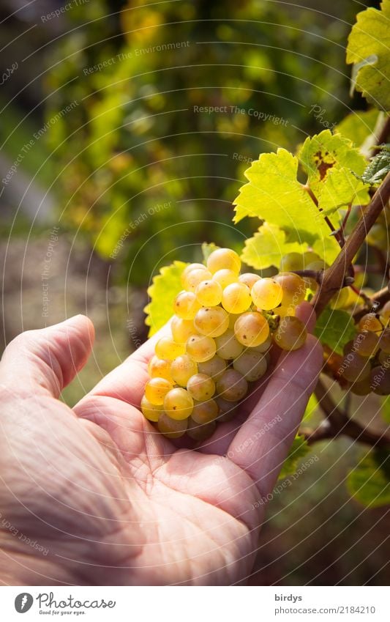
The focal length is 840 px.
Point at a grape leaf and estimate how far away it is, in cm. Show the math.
Position in the image: (282, 200)
Opposite edges: (250, 166), (334, 257)
Apparent span = sqrt((334 - 250)^2 + (257 - 166)^2) = 124 px
True span ≈ 6.4 cm
Distance = focal length * true span / apparent span = 840 * 6.4 / 124 = 43.4 cm
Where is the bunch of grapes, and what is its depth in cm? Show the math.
Position in the image: (219, 343)
Opposite edges: (160, 431), (283, 272)
Apparent span = sqrt((283 - 160)^2 + (431 - 272)^2) = 201 px
True span ≈ 10.7 cm
Distance = focal length * true span / apparent span = 840 * 10.7 / 201 = 44.7 cm
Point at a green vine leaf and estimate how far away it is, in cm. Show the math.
Position in the image: (163, 295)
Opposite edges: (149, 336), (175, 261)
Apparent span = sqrt((175 - 149)^2 + (336 - 261)^2) = 79 px
True span ≈ 4.7 cm
Distance = focal length * true span / apparent span = 840 * 4.7 / 79 = 50.0 cm
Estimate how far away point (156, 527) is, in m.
0.426
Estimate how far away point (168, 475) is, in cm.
45.0
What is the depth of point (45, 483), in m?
0.429
